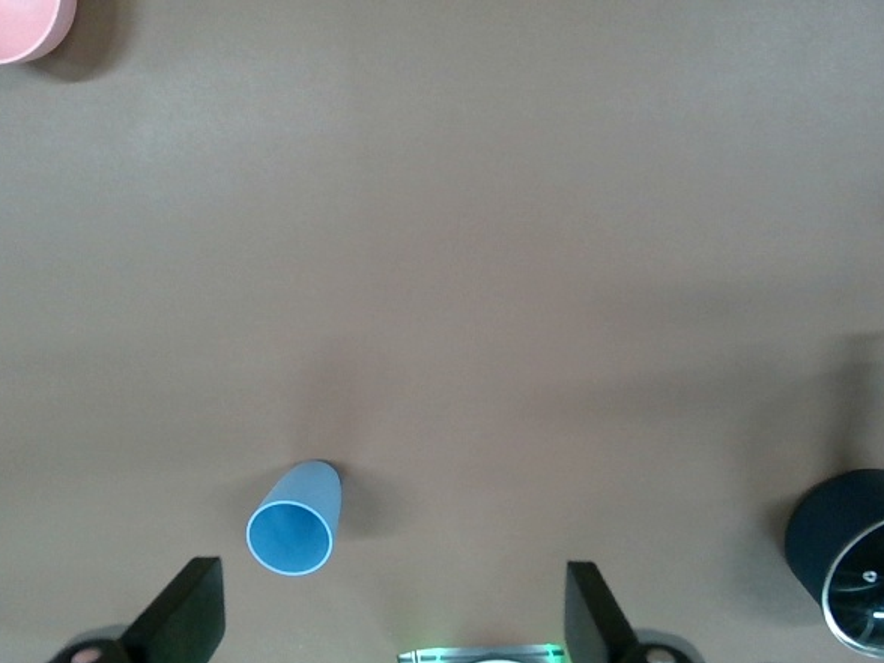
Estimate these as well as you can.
Q1. Are the gripper fingertips closer than 30 inches to the light blue cup at [292, 526]?
1) No 2) Yes
A1. 2

